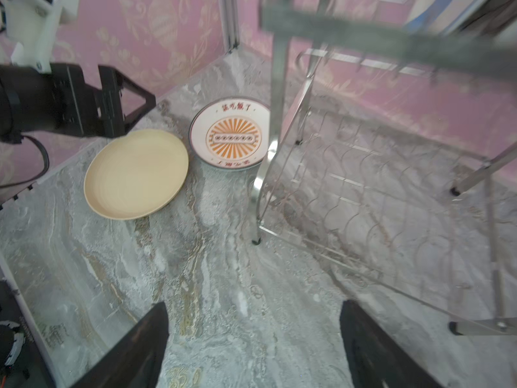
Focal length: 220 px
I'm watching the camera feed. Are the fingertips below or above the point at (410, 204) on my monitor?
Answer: below
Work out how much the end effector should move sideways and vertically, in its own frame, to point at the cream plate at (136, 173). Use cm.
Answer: left by 24cm / down by 8cm
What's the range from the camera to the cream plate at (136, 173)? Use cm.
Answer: 45cm
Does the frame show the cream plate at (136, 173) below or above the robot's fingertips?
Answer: above
